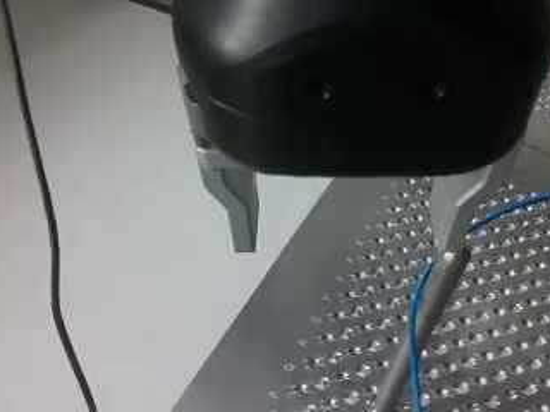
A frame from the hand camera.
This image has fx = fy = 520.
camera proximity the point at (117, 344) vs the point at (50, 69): point at (117, 344)
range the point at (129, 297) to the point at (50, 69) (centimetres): 31
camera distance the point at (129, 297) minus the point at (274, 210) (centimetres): -7
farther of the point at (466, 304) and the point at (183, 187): point at (183, 187)
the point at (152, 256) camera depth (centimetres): 39
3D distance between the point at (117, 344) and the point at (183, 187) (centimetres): 15
